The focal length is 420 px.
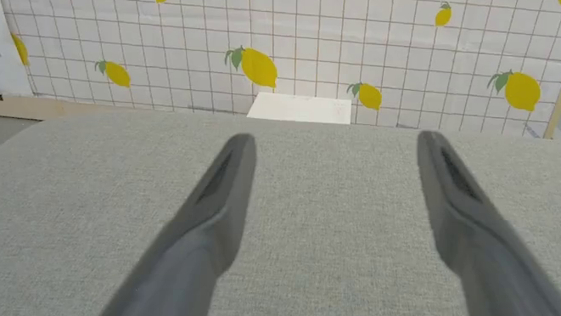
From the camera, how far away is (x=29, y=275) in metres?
0.27

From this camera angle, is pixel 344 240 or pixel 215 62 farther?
pixel 215 62

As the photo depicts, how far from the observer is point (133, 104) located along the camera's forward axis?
102.8 centimetres

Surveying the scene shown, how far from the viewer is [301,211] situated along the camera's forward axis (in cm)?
30.8

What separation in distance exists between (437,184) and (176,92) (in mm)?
957

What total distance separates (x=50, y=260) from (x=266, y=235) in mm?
136

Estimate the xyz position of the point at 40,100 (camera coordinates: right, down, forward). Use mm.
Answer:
(-590, -144, 1063)

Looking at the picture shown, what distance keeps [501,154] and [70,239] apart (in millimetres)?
364

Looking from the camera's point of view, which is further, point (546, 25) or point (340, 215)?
point (546, 25)

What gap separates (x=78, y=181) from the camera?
35.3cm

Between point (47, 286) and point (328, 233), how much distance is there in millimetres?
174

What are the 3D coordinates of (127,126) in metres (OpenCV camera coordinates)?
(-0.154, -0.034, 0.433)

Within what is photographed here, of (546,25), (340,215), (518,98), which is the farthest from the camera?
(518,98)

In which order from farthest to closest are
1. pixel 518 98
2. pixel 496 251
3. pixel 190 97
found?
pixel 190 97
pixel 518 98
pixel 496 251

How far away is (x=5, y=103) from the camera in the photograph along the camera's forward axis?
1.09m

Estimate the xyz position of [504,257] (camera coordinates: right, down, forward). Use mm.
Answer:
(38, 17, 69)

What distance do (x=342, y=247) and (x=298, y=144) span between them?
0.456 feet

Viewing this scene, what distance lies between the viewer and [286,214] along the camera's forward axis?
305 millimetres

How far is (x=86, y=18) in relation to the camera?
913mm

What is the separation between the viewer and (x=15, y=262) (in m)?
0.28

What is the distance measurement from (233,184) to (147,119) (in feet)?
1.26

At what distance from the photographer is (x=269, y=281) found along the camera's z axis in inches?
10.18
